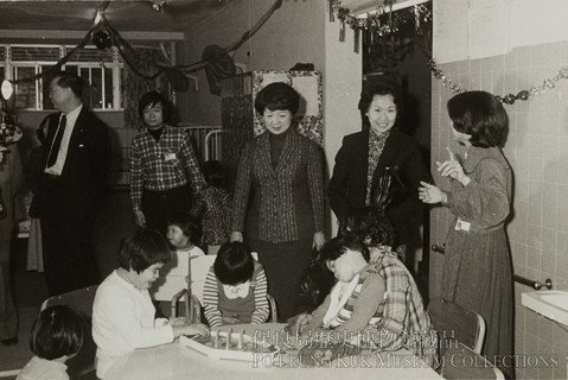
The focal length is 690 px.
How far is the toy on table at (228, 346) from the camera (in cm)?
245.7
